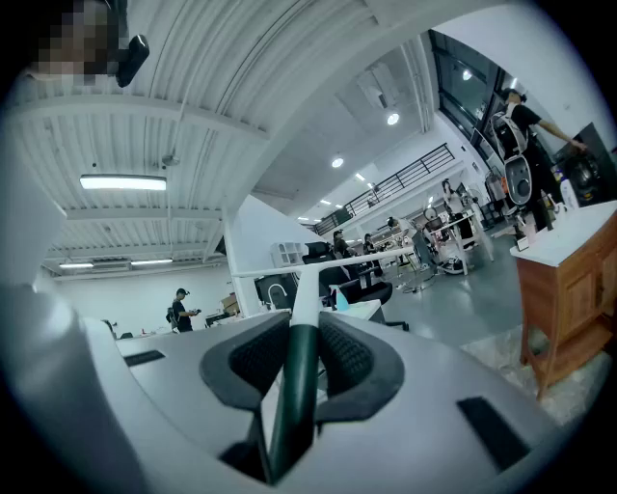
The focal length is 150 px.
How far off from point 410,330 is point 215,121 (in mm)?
2736

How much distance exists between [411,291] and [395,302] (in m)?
0.379

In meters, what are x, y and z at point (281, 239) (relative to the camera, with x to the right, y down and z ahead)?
(-0.724, -0.108, 4.027)

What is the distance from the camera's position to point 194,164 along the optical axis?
1541 mm

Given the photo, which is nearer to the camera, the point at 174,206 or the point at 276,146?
the point at 276,146

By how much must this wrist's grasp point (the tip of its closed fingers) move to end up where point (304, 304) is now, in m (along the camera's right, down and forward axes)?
(0.005, -0.004, 0.005)

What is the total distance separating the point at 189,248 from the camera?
11.331ft

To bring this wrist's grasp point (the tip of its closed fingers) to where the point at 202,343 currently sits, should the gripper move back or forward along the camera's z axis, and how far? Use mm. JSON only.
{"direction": "back", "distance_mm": 55}

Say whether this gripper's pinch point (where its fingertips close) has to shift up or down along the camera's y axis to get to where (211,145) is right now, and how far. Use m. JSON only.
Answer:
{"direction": "up", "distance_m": 1.267}

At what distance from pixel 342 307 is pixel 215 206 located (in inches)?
112.53

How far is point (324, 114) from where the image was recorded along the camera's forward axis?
3662mm

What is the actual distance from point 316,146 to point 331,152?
2.427 ft

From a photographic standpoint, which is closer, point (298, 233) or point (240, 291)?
point (240, 291)

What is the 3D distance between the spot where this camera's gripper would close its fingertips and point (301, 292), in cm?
1.9

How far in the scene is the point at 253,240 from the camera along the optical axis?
11.049 ft

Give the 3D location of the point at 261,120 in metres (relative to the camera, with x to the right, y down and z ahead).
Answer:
(-0.533, -1.459, 1.377)

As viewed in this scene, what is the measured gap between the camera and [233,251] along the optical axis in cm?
229.4

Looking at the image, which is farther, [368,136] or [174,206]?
[368,136]

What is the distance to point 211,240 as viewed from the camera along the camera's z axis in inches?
129.65

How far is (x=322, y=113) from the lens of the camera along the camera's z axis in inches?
142.60

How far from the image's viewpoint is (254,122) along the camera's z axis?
1.369 metres

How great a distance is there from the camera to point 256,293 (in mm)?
2262

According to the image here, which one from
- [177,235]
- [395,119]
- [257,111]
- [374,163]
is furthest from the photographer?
[374,163]

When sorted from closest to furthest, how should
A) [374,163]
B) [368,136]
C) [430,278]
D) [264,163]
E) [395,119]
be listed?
[264,163] → [430,278] → [395,119] → [368,136] → [374,163]

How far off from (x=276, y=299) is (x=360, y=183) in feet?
20.151

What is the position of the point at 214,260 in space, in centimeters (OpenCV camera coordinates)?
(-314.0, 59.1, 446.0)

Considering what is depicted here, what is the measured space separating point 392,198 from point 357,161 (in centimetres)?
227.0
